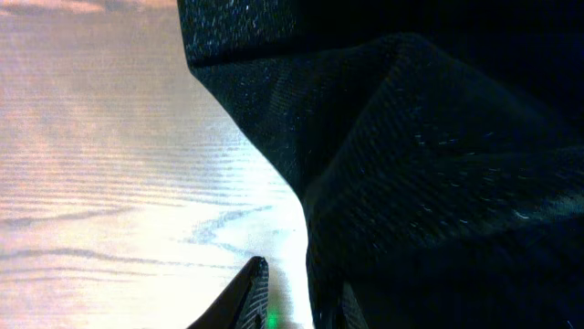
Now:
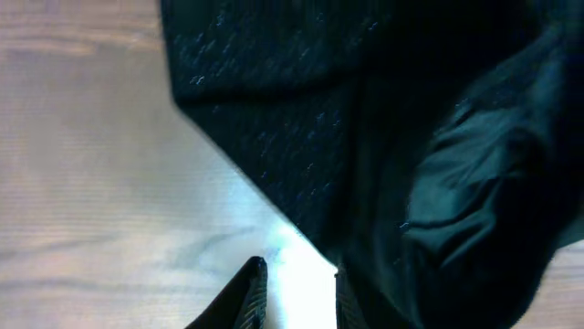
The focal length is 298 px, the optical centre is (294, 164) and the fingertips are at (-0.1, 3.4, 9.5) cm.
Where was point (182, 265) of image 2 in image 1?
[198, 242]
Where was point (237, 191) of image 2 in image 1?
[255, 168]
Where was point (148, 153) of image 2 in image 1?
[161, 123]
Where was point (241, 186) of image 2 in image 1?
[258, 163]
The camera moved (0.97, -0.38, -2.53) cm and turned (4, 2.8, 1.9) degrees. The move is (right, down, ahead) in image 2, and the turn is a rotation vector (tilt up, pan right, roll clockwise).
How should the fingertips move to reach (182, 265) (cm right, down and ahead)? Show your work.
In image 1: (198, 242)
Lens distortion: small
With the camera's turn undone = (198, 242) rotated by (-4, -2.8, -1.9) degrees = (182, 270)
Shift in y = 270 − 265 = 5 px, too small to triangulate
Estimated depth ≈ 32.3 cm
Right of the camera = (x − centre x) × depth / focal length = (182 − 294) × 32.3 / 298 = -12.1 cm
Down from the camera = (y − centre y) × depth / focal length = (265 − 164) × 32.3 / 298 = 10.9 cm
Offset = (right, down, depth) − fingertips = (-12.1, 10.9, 32.3) − (-0.1, 3.4, 9.5) = (-12.0, 7.5, 22.8) cm
Between the fingers? no
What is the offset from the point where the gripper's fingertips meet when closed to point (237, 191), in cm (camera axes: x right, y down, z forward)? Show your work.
In image 1: (255, 168)
Lens distortion: small
With the camera's turn undone = (255, 168) rotated by (-4, -2.8, -1.9) degrees = (240, 191)
Shift in x = 240 − 237 = 3 px, too small to triangulate
Estimated depth ≈ 29.9 cm
Right of the camera = (x − centre x) × depth / focal length = (237 − 294) × 29.9 / 298 = -5.7 cm
Down from the camera = (y − centre y) × depth / focal length = (191 − 164) × 29.9 / 298 = 2.7 cm
Offset = (right, down, depth) − fingertips = (-5.7, 2.7, 29.9) − (-0.1, 3.4, 9.5) = (-5.6, -0.7, 20.4) cm
Between the fingers? no
